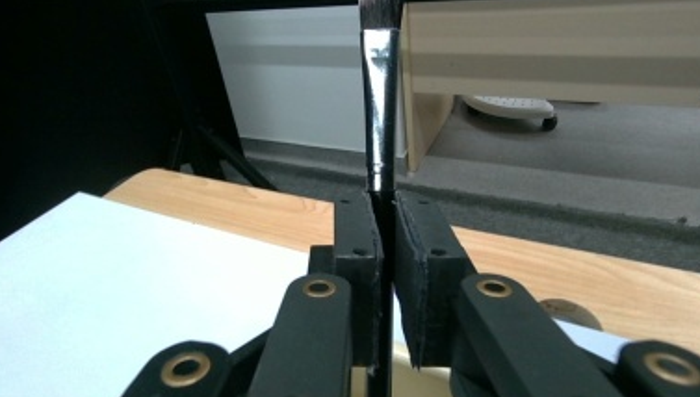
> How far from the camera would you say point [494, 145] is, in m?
1.660 m
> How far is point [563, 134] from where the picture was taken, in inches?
65.6 in
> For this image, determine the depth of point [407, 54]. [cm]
132.2 cm
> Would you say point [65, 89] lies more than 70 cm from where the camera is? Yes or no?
yes
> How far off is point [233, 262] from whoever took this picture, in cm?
35.9 cm
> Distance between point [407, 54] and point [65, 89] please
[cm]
101.2 cm
